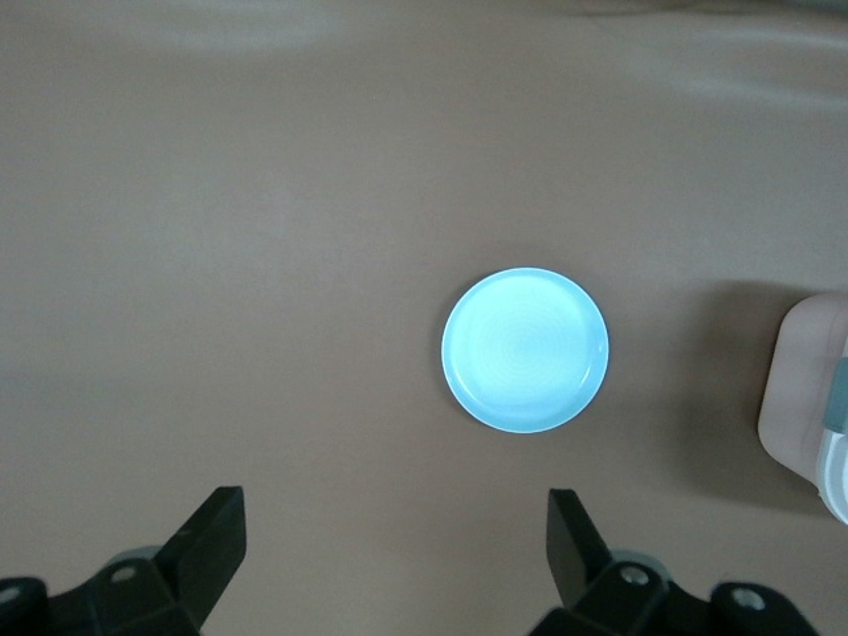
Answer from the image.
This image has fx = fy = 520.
### For a student exercise: find the displacement, in the gripper frame, from the fingertips to the light blue plate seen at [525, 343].
Options: left: 12.0 cm, up: 0.2 cm, forward: 42.4 cm | right: 12.0 cm, up: 0.2 cm, forward: 42.4 cm
right: 12.0 cm, up: 0.2 cm, forward: 42.4 cm

